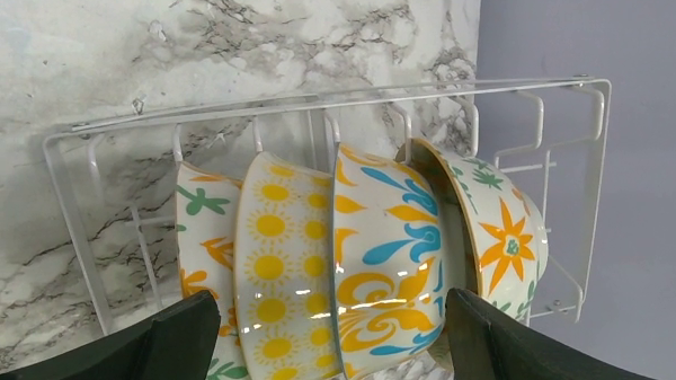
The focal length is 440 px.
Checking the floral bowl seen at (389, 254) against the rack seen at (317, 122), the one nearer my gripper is the floral bowl.
